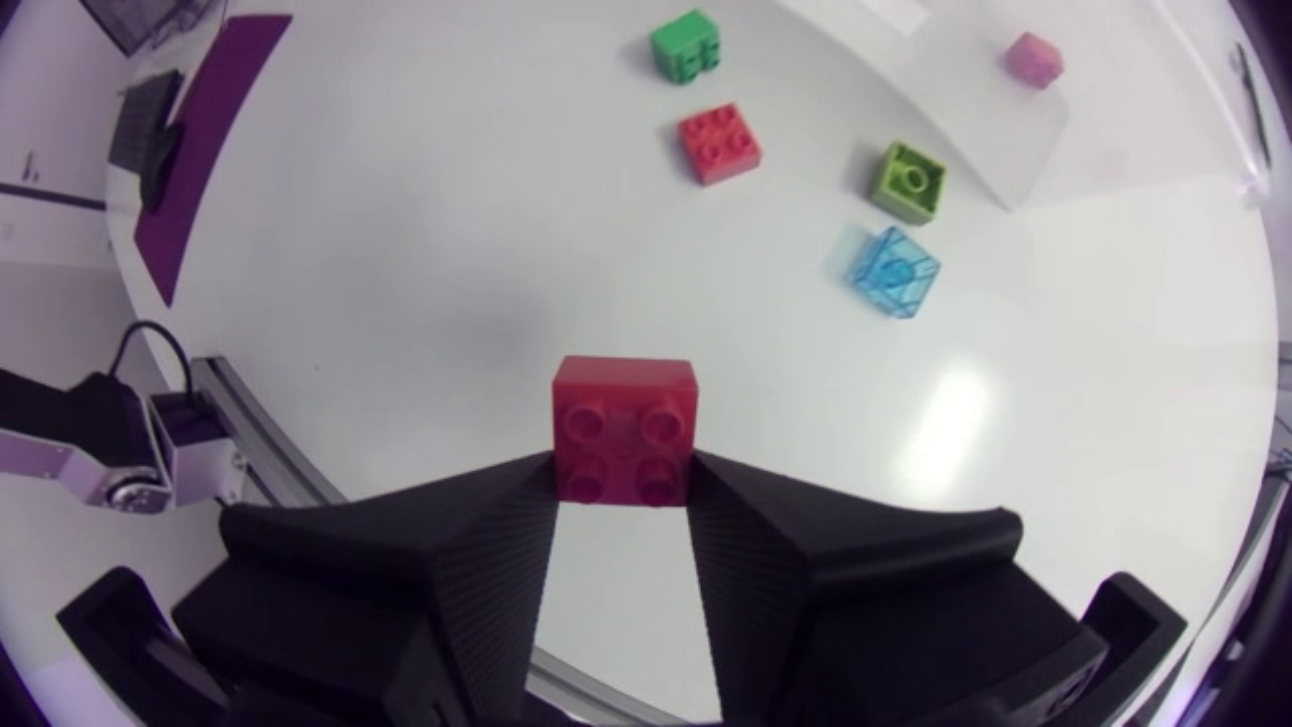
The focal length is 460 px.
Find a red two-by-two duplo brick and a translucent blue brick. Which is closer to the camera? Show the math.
Red two-by-two duplo brick: at (628, 412), depth ≈ 9.5 cm
Translucent blue brick: at (891, 271), depth ≈ 18.6 cm
Compare the depths: 9.5 < 18.6
Closer: red two-by-two duplo brick
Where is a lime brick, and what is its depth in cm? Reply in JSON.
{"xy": [911, 180], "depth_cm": 18.8}
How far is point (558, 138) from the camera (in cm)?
23.6
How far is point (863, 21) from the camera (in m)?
0.205
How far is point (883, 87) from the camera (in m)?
0.204
